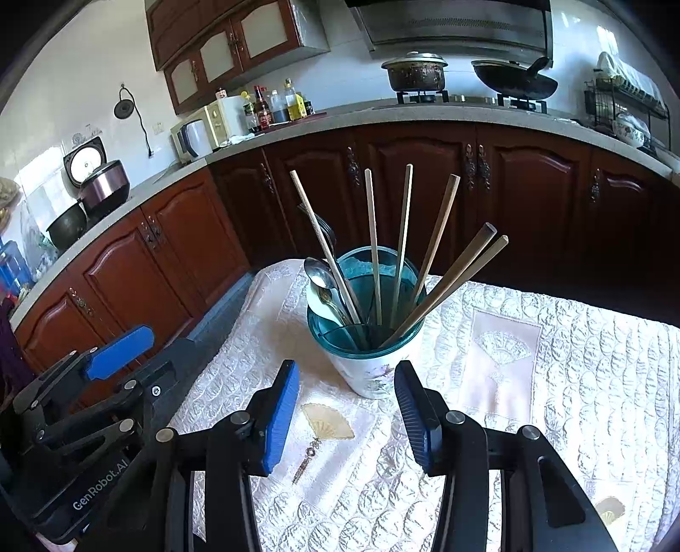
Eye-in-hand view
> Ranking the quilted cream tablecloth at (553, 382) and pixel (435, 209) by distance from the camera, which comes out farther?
Pixel (435, 209)
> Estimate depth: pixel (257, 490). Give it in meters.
0.229 m
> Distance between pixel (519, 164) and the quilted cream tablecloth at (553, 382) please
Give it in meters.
0.668 m
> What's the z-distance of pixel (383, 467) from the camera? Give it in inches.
9.3 in
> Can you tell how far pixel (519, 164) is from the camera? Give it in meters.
0.574 m
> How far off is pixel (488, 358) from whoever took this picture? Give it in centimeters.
29.7 cm
